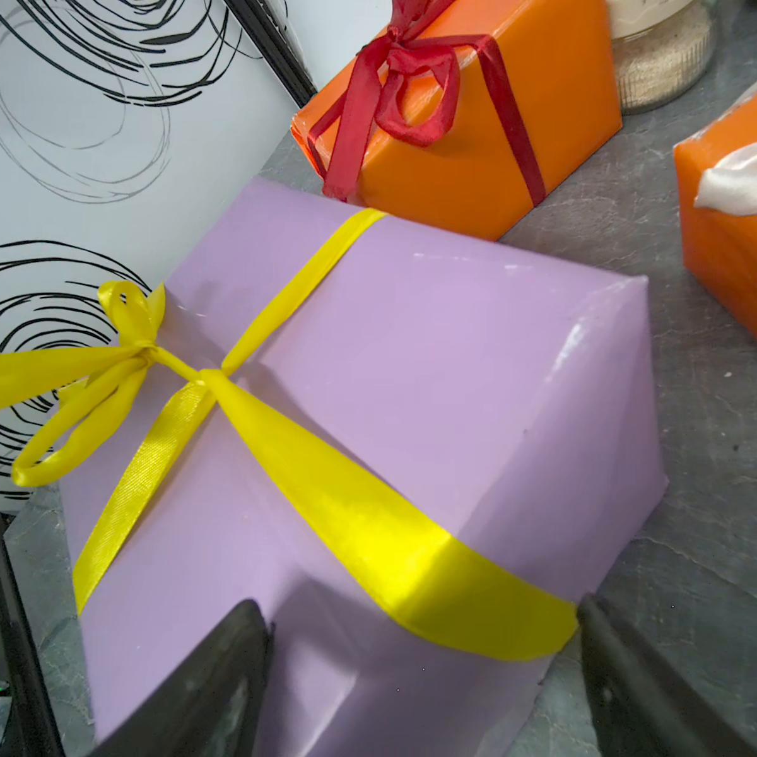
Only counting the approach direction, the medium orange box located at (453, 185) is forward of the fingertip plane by 228 mm.
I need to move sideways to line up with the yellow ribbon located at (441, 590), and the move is 3 mm to the right.
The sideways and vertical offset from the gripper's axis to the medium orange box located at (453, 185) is 18 mm to the right and 70 mm up.
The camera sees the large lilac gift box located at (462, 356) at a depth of 107 mm.
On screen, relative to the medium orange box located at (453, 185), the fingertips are lower.
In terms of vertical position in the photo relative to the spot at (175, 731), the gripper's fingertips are further up.
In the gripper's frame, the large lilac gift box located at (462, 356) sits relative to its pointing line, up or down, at 44 mm up.
